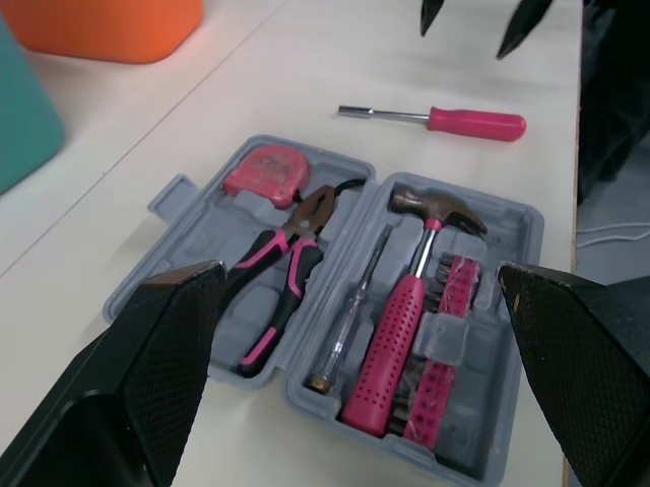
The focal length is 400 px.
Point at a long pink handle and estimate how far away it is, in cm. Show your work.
Location: (506, 127)
Edge pixels: (429, 119), (525, 129)
Apparent span = √((525 − 429)² + (129 − 119)²) = 97 px
Actual span ≈ 8.6 cm
Depth = focal length × actual span / apparent span = 400 × 8.6 / 97 = 35.5 cm
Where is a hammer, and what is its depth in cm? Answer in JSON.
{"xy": [367, 410], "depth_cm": 20.9}
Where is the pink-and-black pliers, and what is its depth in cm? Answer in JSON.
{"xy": [297, 235], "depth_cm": 28.8}
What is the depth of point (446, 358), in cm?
22.6
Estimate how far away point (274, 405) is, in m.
0.229
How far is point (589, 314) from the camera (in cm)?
6.7
